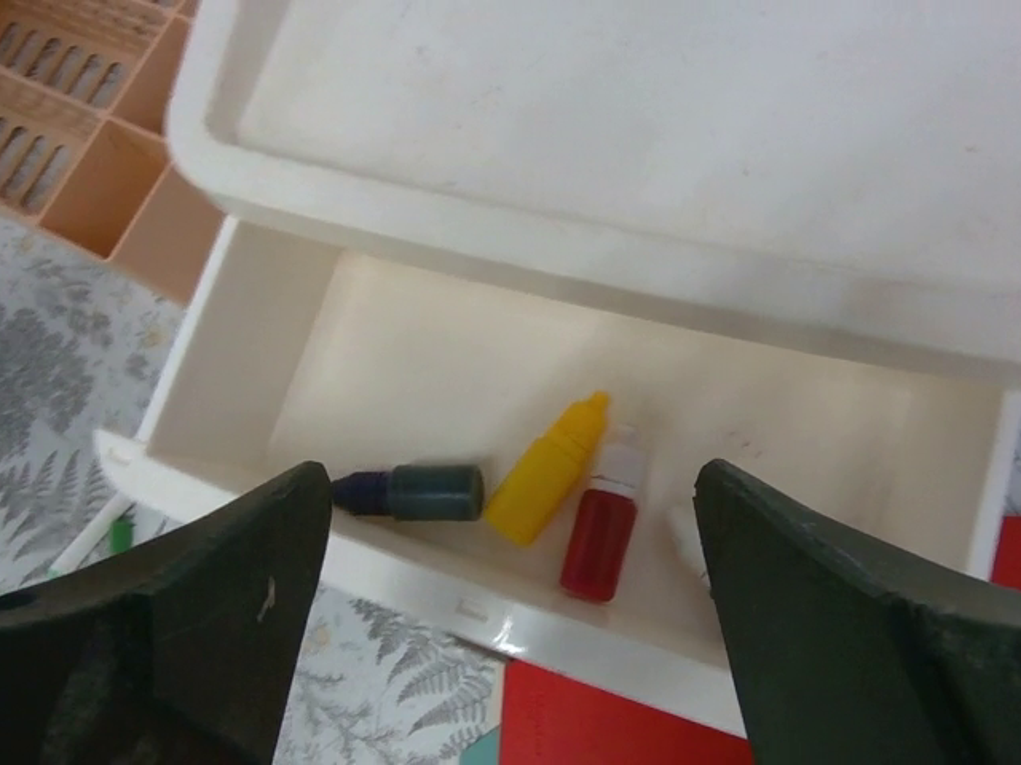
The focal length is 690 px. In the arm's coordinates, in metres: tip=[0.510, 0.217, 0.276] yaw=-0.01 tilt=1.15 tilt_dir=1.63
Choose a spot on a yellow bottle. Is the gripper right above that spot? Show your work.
Yellow bottle: at (544, 477)
Going straight down, the gripper lands at: (558, 513)
Offset right in the picture: about -0.004 m
Offset up in the picture: about 0.012 m
Picture right, in the arm's axes = (cos(yaw), sin(yaw)) = (cos(-0.01), sin(-0.01)) = (1.000, -0.010)
Picture up, in the arm's axes = (-sin(yaw), cos(yaw)) = (0.010, 1.000)
Move = offset right * picture right + offset up * picture up = -0.004 * (1.000, -0.010) + 0.012 * (0.010, 1.000) = (-0.004, 0.012) m
Goal = tip + move = (0.510, 0.217) + (-0.004, 0.012) = (0.506, 0.229) m
Distance to move = sqrt((-0.004)^2 + 0.012^2) = 0.013 m
Lined up (within 0.02 m)? 0.013 < 0.02, so yes
